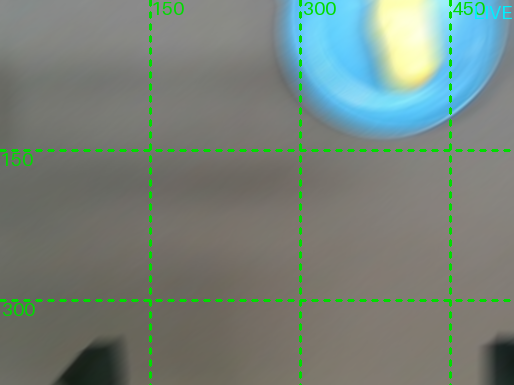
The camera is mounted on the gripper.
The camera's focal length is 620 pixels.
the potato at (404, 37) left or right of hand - right
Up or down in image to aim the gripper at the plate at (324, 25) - up
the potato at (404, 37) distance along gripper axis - 39 cm
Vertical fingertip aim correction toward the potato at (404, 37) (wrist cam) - up
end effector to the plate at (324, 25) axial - 43 cm
